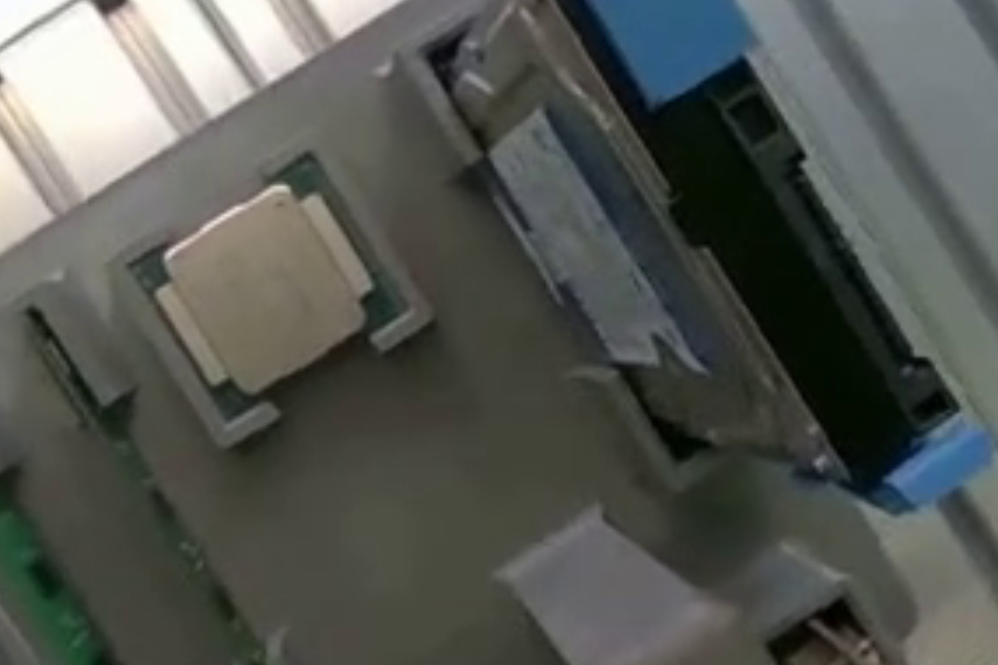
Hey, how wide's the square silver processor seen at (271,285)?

48 mm.

